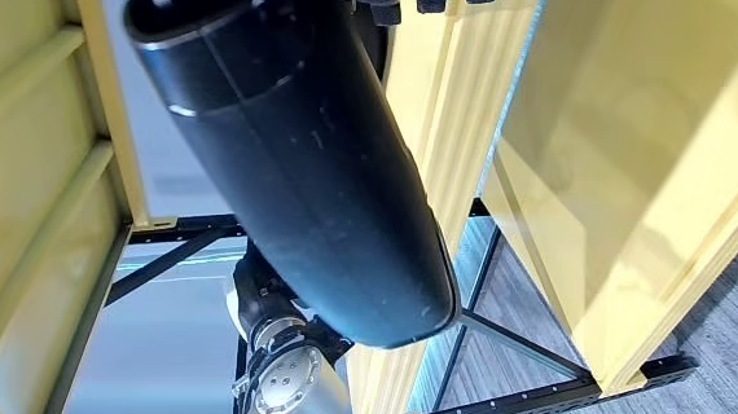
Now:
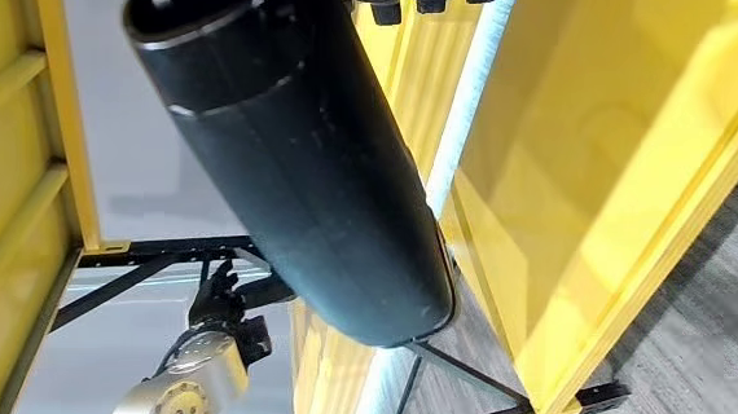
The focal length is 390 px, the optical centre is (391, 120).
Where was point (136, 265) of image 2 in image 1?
[184, 241]
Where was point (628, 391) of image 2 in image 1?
[696, 363]
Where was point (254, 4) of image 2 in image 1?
on the gripper
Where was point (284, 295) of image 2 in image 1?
hidden
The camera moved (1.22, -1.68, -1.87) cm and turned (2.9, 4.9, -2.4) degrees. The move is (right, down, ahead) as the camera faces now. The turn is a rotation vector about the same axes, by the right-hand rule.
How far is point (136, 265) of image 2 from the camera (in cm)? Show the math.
In image 1: (184, 241)
Lens distortion: small
Without the rotation = (184, 241) rotated by (-2.9, -4.9, 2.4) degrees = (129, 260)
Parallax in x = 129 − 136 = -7 px, too small to triangulate
Depth ≈ 63.8 cm
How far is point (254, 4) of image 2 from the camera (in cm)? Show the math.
In image 1: it moves with the camera, so can't triangulate
Depth ≈ 4.9 cm
